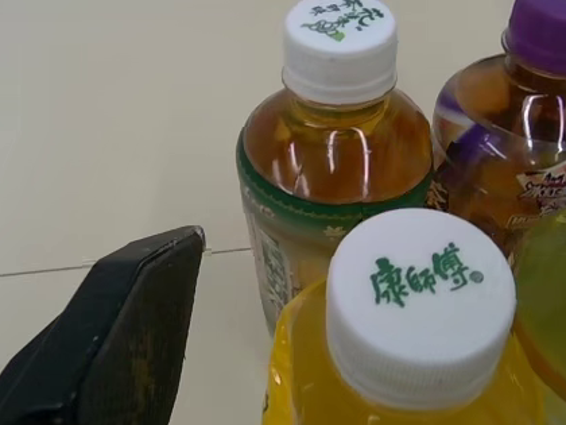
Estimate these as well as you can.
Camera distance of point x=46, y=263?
About 28.4 centimetres.
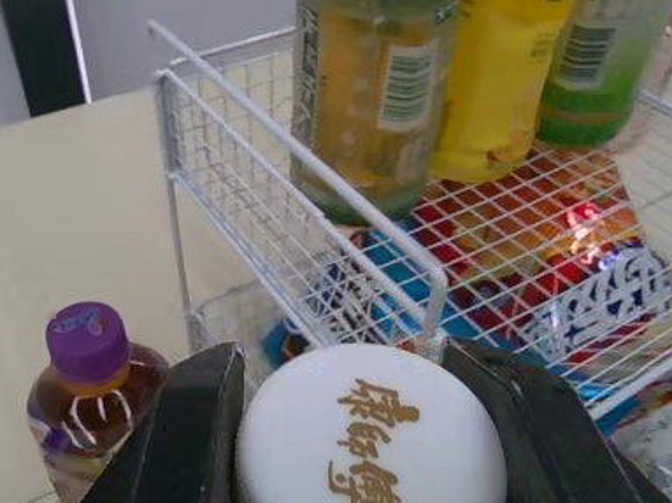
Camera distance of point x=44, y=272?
About 48.7 centimetres.
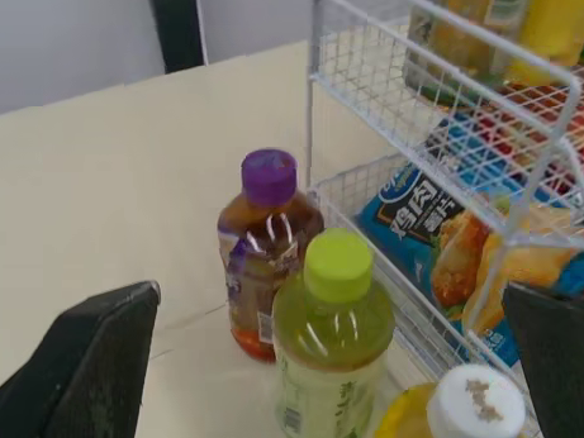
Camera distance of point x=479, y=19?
About 26.2 centimetres.
